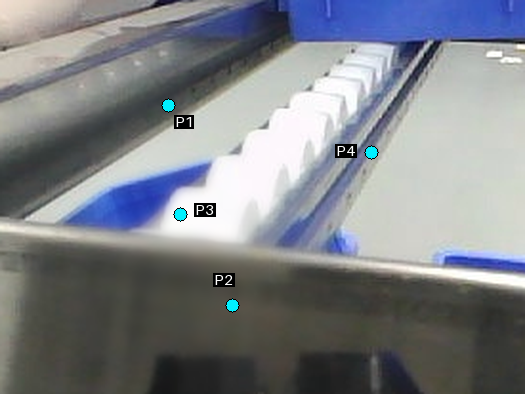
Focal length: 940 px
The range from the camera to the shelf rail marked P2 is 5.7 inches.
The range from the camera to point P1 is 17.9 inches.
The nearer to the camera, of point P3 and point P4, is point P3.
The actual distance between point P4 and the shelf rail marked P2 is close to 10.8 inches.
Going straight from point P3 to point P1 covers 7.6 inches.
